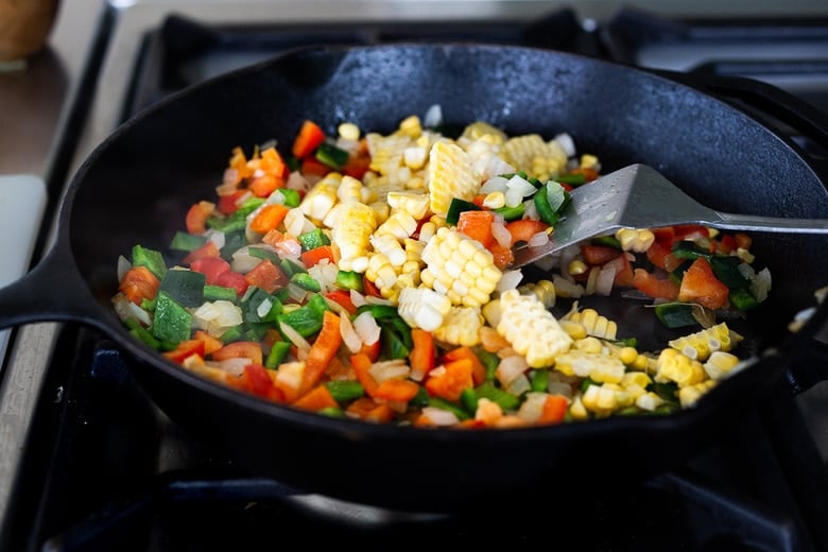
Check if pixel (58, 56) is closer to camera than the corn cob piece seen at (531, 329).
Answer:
No
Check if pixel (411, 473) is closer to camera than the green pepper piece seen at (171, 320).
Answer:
Yes
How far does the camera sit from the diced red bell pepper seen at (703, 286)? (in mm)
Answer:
Roughly 559 mm
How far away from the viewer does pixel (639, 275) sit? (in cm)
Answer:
Roughly 57.3 cm
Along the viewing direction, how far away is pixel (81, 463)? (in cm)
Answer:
Roughly 49.9 cm
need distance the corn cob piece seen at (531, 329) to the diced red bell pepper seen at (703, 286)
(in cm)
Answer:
Roughly 9.7 cm
